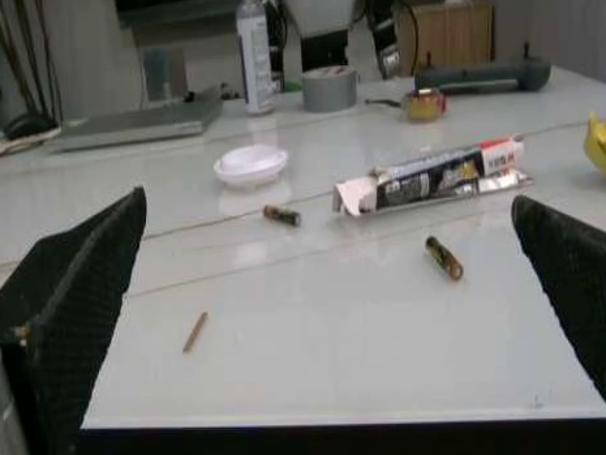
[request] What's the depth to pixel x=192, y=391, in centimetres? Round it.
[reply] ~26 centimetres
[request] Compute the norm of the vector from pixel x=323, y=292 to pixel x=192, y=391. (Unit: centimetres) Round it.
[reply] ~11 centimetres
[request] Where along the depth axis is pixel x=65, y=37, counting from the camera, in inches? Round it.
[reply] ~99 inches
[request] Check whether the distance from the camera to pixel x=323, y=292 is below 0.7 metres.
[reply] Yes
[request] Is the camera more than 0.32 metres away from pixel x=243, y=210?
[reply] Yes
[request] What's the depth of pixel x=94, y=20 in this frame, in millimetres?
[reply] ~2477 millimetres
